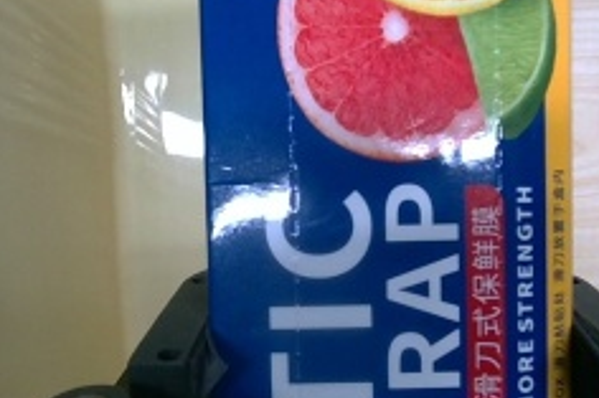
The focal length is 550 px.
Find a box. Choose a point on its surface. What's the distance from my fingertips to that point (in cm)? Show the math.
Where the fingertips would meet: at (372, 308), depth ≈ 11.4 cm
Box: at (387, 79), depth ≈ 7.8 cm
Ahead = object depth - fingertip depth = 7.8 - 11.4 = -3.6 cm
Right of the fingertips ≈ -0.1 cm
Down from the fingertips ≈ -3.5 cm
Total distance = √(ahead² + right² + down²) = √((-3.6)² + (-0.1)² + (-3.5)²) = 5.0 cm
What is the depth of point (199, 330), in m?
0.078
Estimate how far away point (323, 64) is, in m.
0.078
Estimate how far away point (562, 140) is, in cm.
7.7
